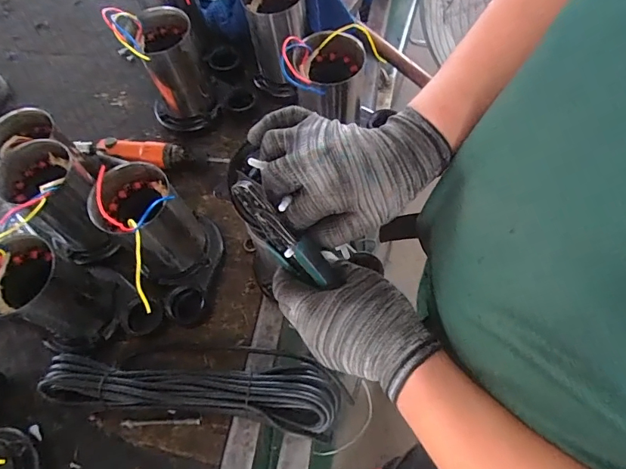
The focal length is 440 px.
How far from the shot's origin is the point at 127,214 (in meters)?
0.536

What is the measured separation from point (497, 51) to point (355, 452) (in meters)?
1.128

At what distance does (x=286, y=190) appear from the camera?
361 mm

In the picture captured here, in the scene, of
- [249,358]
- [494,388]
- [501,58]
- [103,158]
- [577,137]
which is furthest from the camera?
[103,158]

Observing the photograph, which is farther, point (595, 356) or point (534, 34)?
point (534, 34)

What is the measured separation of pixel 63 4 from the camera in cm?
92.1

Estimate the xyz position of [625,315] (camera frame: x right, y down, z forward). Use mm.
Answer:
(145, 37, 204)

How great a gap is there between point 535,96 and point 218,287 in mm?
466

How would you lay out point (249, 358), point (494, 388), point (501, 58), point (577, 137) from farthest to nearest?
point (249, 358) → point (501, 58) → point (494, 388) → point (577, 137)

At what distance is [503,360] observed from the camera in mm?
295

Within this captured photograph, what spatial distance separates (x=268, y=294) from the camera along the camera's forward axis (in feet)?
1.923

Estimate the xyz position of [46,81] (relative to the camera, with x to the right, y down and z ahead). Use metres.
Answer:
(-0.501, -0.288, 0.827)

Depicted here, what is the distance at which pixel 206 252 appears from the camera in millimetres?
606

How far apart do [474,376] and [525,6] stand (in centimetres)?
29.0

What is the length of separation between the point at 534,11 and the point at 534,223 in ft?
0.619

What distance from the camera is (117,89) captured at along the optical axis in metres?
0.801

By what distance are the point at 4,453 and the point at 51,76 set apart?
652 mm

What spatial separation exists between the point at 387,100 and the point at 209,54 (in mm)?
394

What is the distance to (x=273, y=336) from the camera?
1.933 feet

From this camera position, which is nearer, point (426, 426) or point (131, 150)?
point (426, 426)

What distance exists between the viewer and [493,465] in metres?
0.281

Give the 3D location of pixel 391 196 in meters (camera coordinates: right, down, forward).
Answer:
(0.064, -0.031, 0.359)

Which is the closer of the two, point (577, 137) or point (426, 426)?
point (577, 137)
